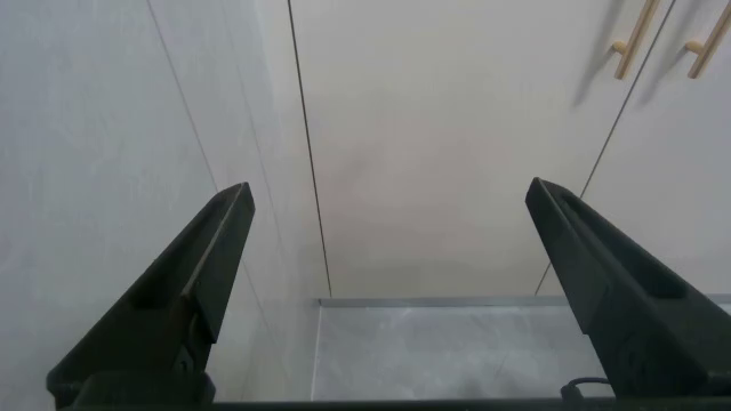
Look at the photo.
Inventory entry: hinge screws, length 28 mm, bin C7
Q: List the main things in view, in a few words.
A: White cupboard doors, gold handles, grey surface, black gripper fingers
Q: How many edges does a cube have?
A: A cube has 12 edges.
Q: Measure the surface at (351, 248) to the point at pixel (434, 354), straight line.
A: 300 millimetres
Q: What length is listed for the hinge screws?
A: The hinge screws are listed as 28 mm long.
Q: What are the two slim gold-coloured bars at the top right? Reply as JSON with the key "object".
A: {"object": "cupboard door handles"}
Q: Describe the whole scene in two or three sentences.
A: Two black gripper fingers reach in from the lower left and lower right, with nothing held between them. Beyond them are plain white cupboard doors with gold-coloured handles, above a smooth grey surface. A pale wall or panel fills the left side.
Q: What's the camera's distance to the point at pixel (434, 354)?
A: 780 millimetres
Q: What's the length of the vector from the surface at (249, 117) to the surface at (547, 150)?
A: 416 millimetres
